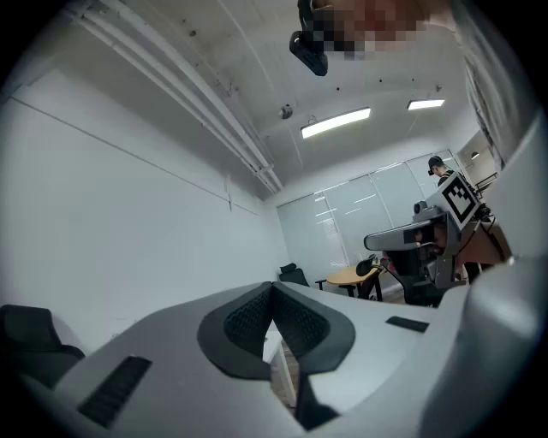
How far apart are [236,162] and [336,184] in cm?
200.6

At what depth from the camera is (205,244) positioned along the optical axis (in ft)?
3.358

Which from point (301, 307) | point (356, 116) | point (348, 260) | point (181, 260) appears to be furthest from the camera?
point (348, 260)

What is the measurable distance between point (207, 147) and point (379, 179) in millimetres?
3101

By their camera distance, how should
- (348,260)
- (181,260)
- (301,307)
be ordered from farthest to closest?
(348,260) → (181,260) → (301,307)

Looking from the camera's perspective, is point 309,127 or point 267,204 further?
point 267,204

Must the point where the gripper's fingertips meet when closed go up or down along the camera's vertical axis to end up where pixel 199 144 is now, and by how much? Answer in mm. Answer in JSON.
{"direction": "up", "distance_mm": 865}

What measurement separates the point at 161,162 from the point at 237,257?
45.64 inches

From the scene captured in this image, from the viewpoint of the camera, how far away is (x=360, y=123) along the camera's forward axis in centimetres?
219.9

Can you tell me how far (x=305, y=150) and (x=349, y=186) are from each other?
131.3 cm

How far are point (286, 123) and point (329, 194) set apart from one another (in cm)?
164.5

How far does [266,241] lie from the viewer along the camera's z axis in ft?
7.310

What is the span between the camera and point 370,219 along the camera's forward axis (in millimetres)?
2152

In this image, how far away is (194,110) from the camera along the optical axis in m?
1.062

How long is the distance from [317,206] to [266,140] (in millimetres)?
1721

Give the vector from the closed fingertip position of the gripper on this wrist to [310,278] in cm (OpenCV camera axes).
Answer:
(74.1, 111.4, 221.4)

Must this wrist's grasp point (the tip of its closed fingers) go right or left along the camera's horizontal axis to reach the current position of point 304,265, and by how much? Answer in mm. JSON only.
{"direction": "right", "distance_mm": 634}

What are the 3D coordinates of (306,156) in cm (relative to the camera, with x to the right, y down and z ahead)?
(83.8, -150.0, 285.0)

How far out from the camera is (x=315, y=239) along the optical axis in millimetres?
2468

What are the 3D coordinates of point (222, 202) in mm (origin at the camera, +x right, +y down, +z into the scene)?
(-553, -183, 1378)

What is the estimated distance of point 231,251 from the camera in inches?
51.94

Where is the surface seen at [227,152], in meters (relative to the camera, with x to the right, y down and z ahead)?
(-0.651, -0.968, 1.713)

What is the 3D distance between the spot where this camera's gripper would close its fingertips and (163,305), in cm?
91.1

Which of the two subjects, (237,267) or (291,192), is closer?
(237,267)

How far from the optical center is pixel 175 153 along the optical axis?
0.885 meters

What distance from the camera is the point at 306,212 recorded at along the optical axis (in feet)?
8.702
